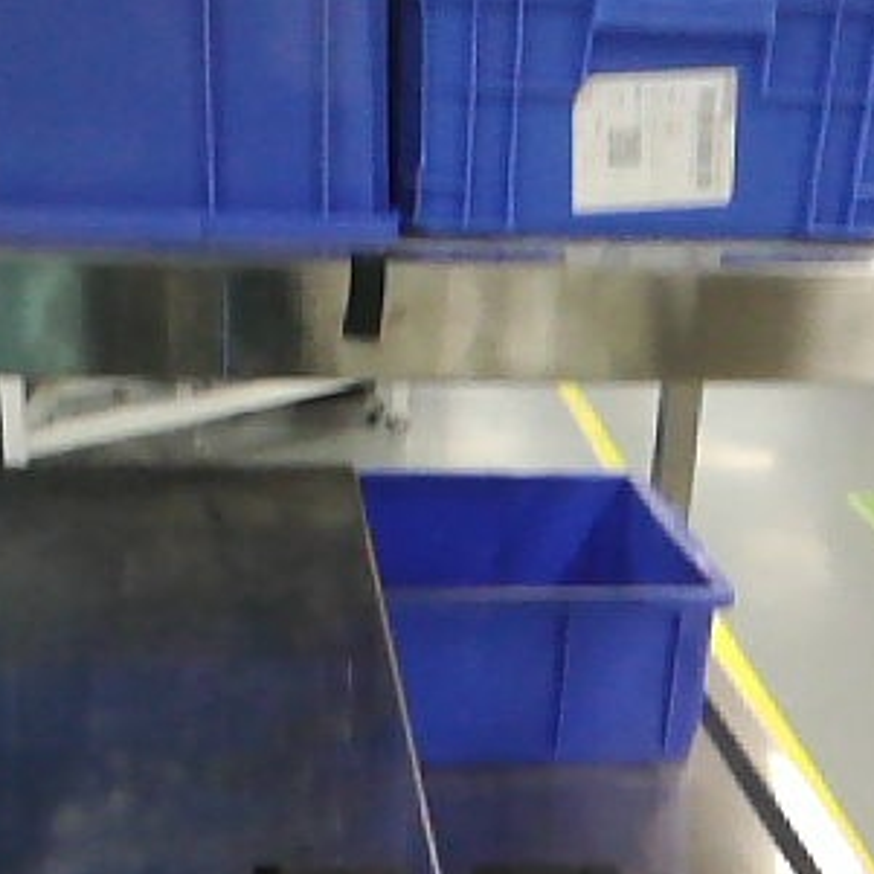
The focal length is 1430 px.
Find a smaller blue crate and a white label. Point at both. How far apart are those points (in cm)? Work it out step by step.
Smaller blue crate: at (547, 622), depth ~ 117.2 cm
White label: at (654, 135), depth ~ 82.6 cm
Offset across the image ~ 29.4 cm
Depth offset = 117.2 - 82.6 = 34.6 cm
Total distance = sqrt(offset across the image**2 + depth offset**2) = sqrt(29.4**2 + 34.6**2) = 45.4 cm
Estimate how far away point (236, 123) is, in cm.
79.9
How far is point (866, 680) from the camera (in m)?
2.016
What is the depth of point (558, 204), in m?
0.836
